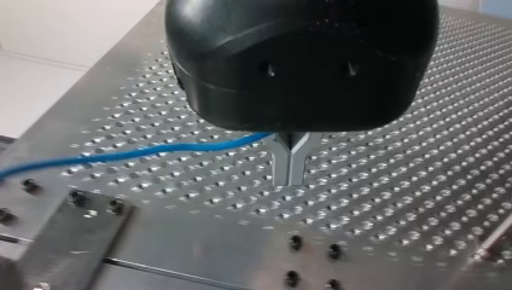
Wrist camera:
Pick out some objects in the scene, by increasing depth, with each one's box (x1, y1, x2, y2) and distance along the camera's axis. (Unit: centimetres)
metal plate: [17, 192, 133, 290]; 24.9 cm
black bolt: [0, 208, 13, 224]; 26.5 cm
black bolt: [107, 199, 124, 215]; 27.9 cm
black bolt: [327, 244, 343, 260]; 28.0 cm
black bolt: [68, 190, 87, 207]; 28.0 cm
black bolt: [22, 179, 40, 193]; 28.5 cm
black bolt: [289, 234, 303, 251]; 28.6 cm
metal plate: [0, 5, 512, 289]; 33.5 cm
blue cable: [0, 133, 272, 181]; 33.5 cm

